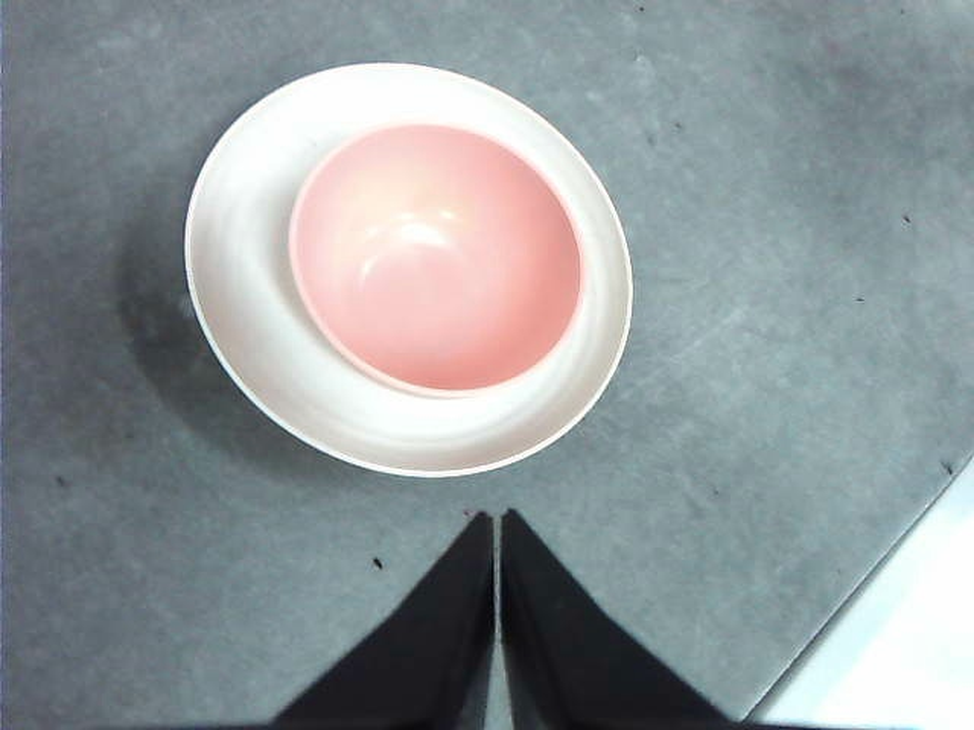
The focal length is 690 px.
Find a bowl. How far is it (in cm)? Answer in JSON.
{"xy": [437, 259], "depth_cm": 33.5}
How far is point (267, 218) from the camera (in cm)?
29.6
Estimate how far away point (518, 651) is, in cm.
9.6
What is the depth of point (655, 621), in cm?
31.5
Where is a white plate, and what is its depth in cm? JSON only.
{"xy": [362, 422], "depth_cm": 28.7}
